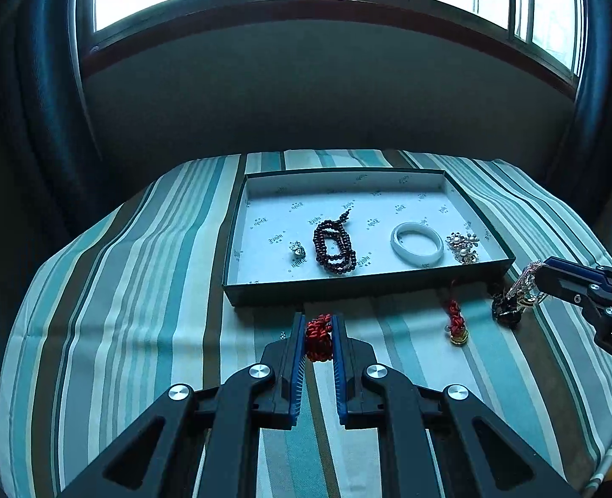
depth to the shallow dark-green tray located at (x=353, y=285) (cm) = 23.9
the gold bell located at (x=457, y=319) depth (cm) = 21.6
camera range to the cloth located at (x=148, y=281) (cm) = 27.8
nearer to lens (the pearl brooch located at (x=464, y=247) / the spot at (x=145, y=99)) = pearl brooch located at (x=464, y=247)
